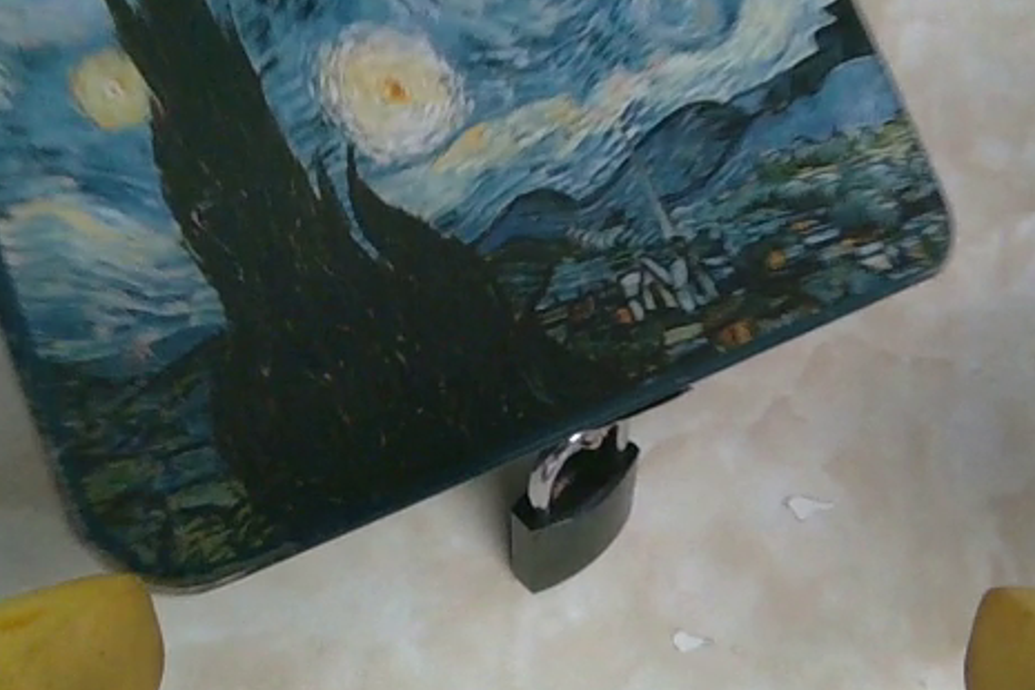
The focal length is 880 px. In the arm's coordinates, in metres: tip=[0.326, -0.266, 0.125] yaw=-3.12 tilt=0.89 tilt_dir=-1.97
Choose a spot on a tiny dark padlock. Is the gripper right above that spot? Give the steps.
Tiny dark padlock: pixel (575, 510)
Where the gripper would land: (331, 616)
Gap right in the image ~ 0.041 m
Gap up in the image ~ 0.022 m
Image right, in the arm's axes = (cos(yaw), sin(yaw)) = (cos(-3.12), sin(-3.12)) = (-1.000, -0.022)
Image up, in the arm's axes = (-sin(yaw), cos(yaw)) = (0.022, -1.000)
Move = gap right * image right + gap up * image up = 0.041 * (-1.000, -0.022) + 0.022 * (0.022, -1.000) = (-0.041, -0.023) m
Goal = tip + move = (0.326, -0.266) + (-0.041, -0.023) = (0.285, -0.289) m
Distance to move = sqrt((-0.041)**2 + (-0.023)**2) = 0.047 m
Lined up (within 0.02 m)? 0.047 >= 0.02, so no
